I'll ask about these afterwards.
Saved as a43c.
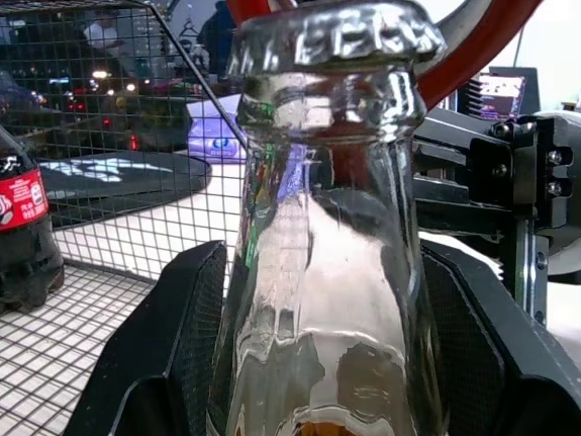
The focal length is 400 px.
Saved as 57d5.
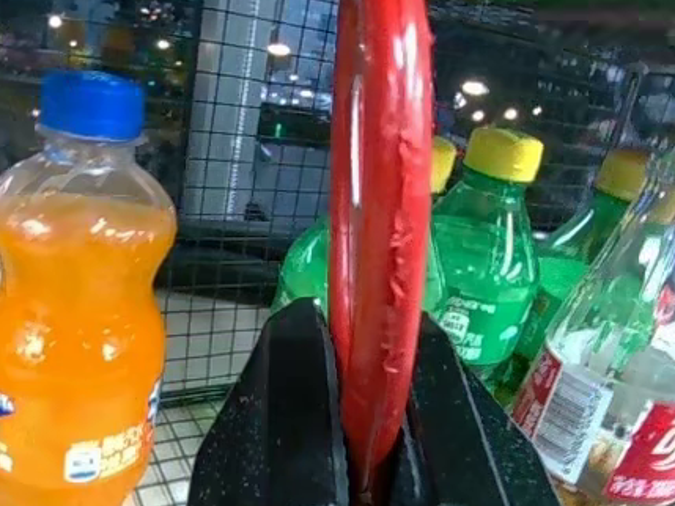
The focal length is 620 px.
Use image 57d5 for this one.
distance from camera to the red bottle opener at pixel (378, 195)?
2.3 inches.

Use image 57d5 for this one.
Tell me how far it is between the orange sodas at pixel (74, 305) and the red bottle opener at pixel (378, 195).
6.7 inches.

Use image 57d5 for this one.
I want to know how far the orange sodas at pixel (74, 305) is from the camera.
7.9 inches.

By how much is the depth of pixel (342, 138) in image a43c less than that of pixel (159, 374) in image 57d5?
6.4 inches.

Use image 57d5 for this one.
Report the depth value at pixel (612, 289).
8.0 inches.

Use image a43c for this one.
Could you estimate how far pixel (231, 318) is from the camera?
3.0 inches.

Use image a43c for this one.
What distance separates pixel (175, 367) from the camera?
2.4 inches.

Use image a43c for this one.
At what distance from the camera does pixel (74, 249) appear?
15.0 inches.

